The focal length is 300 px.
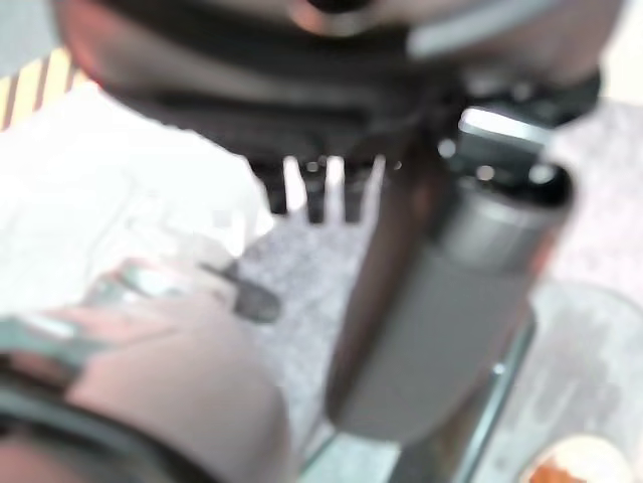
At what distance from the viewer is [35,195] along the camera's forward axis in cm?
48.7

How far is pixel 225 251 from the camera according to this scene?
21.30 inches

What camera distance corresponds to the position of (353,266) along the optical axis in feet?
1.972

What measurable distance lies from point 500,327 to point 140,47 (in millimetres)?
90

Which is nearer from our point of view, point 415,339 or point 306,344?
point 415,339

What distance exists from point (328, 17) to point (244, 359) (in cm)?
12.3

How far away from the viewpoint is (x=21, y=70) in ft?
1.589

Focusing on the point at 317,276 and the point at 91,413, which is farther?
the point at 317,276

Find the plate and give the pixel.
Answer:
[584,464]

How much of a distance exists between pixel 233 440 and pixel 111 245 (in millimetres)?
539

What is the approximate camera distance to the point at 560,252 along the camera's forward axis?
30.24 inches

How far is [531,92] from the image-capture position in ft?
0.173

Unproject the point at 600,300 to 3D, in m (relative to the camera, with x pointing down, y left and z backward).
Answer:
(0.057, -0.317, -0.363)

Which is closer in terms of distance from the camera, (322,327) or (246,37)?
(246,37)

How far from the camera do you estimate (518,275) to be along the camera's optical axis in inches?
2.59

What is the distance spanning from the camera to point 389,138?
0.063 meters

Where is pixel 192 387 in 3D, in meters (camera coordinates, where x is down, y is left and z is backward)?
(0.044, 0.046, -0.099)

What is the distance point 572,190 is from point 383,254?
43 millimetres
